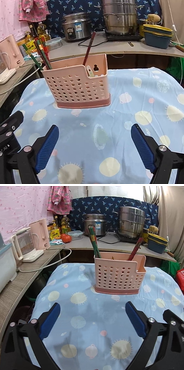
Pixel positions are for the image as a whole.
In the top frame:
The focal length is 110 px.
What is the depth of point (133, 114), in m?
0.297
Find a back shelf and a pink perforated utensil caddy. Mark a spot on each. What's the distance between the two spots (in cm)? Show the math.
Back shelf: at (130, 49), depth ≈ 60.0 cm
Pink perforated utensil caddy: at (76, 87), depth ≈ 30.0 cm
Gap across the image ≈ 37.1 cm
Depth gap = 60.0 - 30.0 = 30.0 cm
Straight-line distance = √(gap across the image² + depth gap²) = √(37.1² + 30.0²) = 47.7 cm
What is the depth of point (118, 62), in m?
0.754
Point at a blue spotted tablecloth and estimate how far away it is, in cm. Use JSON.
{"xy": [130, 120], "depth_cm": 28.7}
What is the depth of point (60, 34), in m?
1.106
